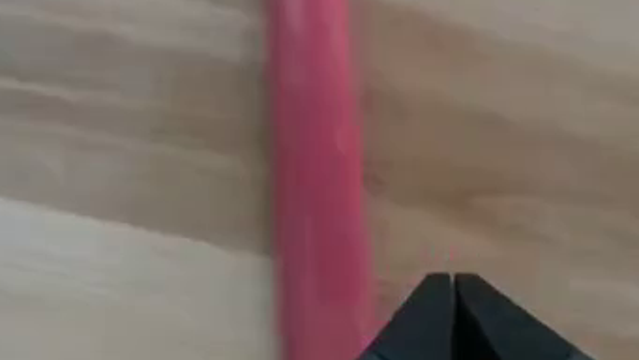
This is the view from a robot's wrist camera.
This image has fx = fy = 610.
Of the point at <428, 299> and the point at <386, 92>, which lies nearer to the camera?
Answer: the point at <428, 299>
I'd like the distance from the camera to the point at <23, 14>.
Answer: ~4.8 inches
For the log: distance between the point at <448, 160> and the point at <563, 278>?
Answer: ~1.4 inches
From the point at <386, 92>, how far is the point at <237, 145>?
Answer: ~1.2 inches
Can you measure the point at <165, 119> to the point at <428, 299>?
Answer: ~2.5 inches
